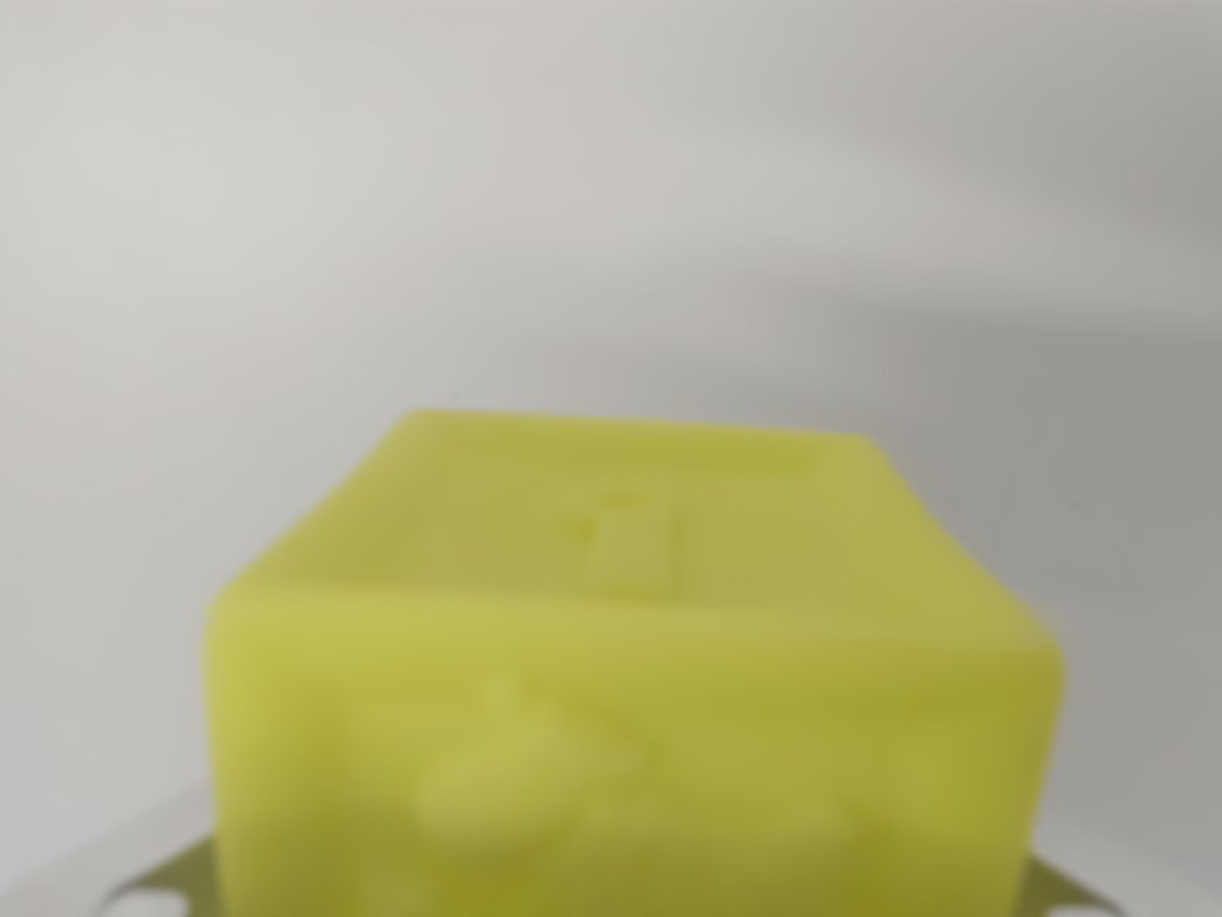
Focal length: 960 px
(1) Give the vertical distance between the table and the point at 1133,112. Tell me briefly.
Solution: It's 0.0 cm up.
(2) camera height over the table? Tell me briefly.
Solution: It's 21.4 cm up.
